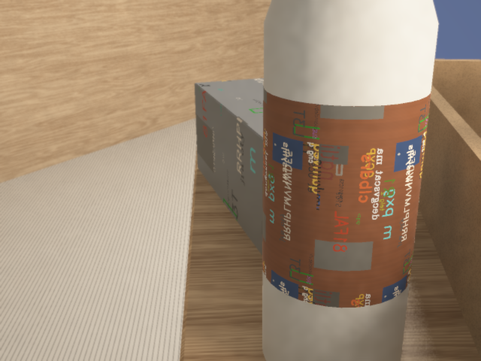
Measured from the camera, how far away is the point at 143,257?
2.037 meters

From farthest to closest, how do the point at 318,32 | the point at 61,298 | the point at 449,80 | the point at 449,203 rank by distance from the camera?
the point at 61,298, the point at 449,80, the point at 449,203, the point at 318,32

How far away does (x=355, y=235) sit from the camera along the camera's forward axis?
19.8cm

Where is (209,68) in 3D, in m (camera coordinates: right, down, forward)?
(-0.210, -0.751, 3.847)

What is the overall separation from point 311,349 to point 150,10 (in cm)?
330.4

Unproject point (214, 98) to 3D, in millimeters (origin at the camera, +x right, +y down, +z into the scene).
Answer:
(-18, -56, 391)

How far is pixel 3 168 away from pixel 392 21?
2821 mm

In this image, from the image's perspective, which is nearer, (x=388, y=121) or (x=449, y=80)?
(x=388, y=121)

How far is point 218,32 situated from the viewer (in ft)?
12.620

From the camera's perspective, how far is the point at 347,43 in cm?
17.5

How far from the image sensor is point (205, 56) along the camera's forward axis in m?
3.789

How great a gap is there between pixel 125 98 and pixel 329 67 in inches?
126.47

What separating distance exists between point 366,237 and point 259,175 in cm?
12.3

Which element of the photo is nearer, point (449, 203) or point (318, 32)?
point (318, 32)

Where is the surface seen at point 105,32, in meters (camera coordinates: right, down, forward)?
(-0.725, -0.793, 3.070)

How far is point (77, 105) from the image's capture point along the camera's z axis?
3.015 metres

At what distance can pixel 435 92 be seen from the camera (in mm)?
383

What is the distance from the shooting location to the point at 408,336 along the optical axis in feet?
0.844

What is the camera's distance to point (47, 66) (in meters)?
2.821

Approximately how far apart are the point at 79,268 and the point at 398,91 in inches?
75.49

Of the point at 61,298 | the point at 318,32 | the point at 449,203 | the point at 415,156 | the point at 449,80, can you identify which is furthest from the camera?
the point at 61,298

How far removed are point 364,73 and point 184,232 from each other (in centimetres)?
207.2
